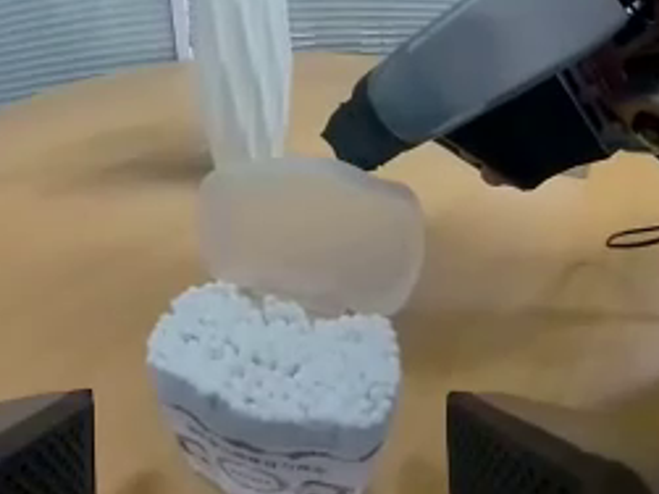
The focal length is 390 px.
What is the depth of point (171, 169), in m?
0.37
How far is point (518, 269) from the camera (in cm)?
23.0
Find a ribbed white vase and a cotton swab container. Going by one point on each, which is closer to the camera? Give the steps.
Ribbed white vase: pixel (240, 11), depth ~ 24.3 cm
Cotton swab container: pixel (274, 366), depth ~ 9.9 cm
Comparison: 9.9 < 24.3
Answer: cotton swab container
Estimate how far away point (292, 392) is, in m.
0.09
